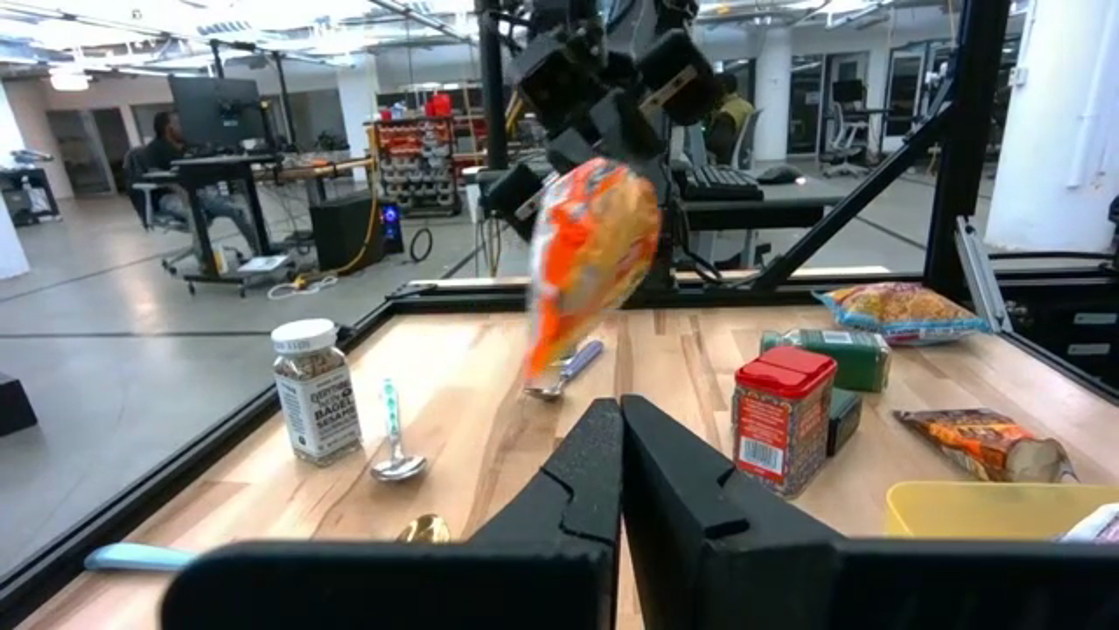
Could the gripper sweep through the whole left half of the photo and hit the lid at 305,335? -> yes
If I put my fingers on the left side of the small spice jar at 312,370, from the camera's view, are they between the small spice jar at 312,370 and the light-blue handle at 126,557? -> yes
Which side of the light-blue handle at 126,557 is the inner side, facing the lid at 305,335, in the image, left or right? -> right
